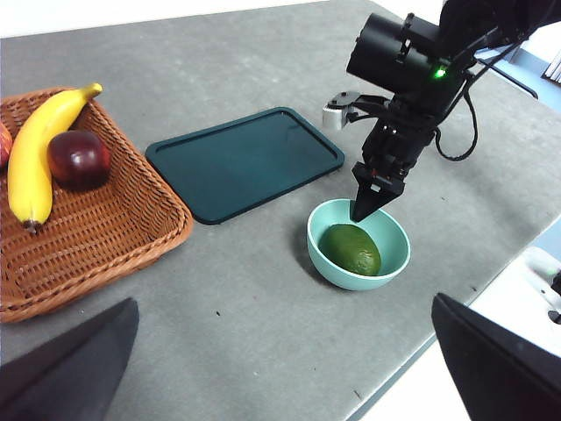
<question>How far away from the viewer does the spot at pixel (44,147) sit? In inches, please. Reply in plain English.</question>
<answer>Roughly 18.0 inches.</answer>
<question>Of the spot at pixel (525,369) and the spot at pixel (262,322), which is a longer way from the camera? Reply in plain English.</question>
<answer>The spot at pixel (262,322) is farther.</answer>
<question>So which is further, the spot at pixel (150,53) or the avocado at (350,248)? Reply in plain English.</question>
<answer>the spot at pixel (150,53)</answer>
